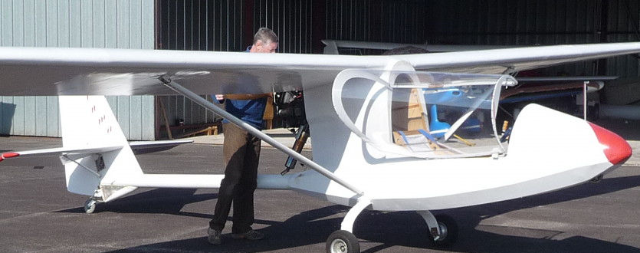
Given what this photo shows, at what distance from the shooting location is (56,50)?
561cm

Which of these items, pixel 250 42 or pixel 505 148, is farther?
pixel 250 42

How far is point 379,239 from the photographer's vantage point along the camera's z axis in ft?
26.1

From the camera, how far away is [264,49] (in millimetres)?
7639

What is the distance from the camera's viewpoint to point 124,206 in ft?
31.2

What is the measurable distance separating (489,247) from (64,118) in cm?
393

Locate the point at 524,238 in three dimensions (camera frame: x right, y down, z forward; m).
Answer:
(1.65, 0.91, 8.07)

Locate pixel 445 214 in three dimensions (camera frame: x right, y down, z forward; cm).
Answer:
(100, 70, 793)

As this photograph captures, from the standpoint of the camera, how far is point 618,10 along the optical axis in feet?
96.8

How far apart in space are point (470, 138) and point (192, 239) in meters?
2.50

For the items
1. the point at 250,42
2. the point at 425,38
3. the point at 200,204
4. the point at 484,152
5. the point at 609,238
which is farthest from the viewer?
the point at 425,38

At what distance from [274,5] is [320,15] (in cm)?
210

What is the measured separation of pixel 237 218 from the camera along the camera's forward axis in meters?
7.92

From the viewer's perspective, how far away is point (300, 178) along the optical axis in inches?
298

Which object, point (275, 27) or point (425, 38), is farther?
point (425, 38)

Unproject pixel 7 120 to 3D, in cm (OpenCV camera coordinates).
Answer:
(-604, -10, 1808)

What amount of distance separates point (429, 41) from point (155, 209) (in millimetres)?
23032

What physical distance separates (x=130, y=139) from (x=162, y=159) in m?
3.07

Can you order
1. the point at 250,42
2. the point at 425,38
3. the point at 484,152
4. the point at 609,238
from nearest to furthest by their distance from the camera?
the point at 484,152 < the point at 609,238 < the point at 250,42 < the point at 425,38

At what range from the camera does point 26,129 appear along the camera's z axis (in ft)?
58.8

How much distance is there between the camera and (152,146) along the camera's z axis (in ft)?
28.9

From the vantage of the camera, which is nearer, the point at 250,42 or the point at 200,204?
the point at 200,204

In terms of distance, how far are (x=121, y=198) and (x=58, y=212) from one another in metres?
0.72
